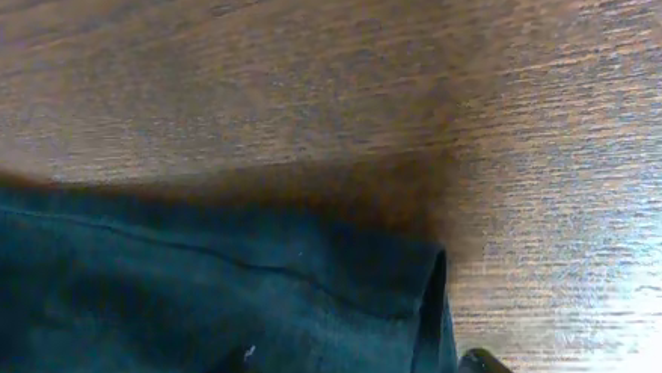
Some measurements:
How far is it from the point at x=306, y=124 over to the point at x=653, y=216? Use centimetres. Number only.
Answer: 7.2
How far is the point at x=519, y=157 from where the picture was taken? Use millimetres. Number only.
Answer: 94
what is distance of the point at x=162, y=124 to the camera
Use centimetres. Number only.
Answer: 12.1
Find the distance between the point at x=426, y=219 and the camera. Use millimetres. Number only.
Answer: 106
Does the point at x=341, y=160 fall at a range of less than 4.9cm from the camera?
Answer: no
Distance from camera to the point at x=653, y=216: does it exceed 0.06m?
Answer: yes
